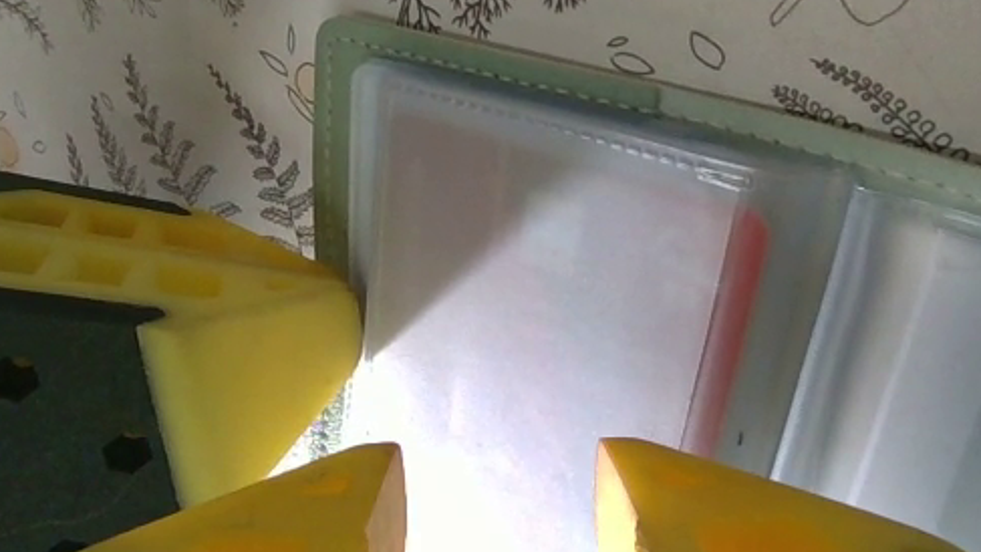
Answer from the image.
remaining gripper advance to the thin red plastic card at (742, 303)? 0.6cm
Which direction and how far sideways to align the fingertips with the thin red plastic card at (742, 303)? right by 2.8cm
Given the wrist camera frame, should the end effector be moved up or down to point directly at the thin red plastic card at (742, 303)? up
